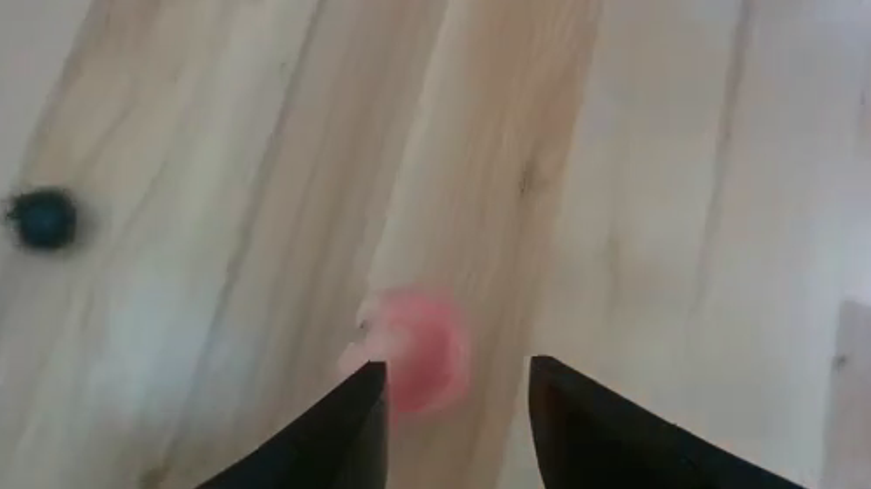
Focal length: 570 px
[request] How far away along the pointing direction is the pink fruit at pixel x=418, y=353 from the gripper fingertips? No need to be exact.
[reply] Close to 3 cm.
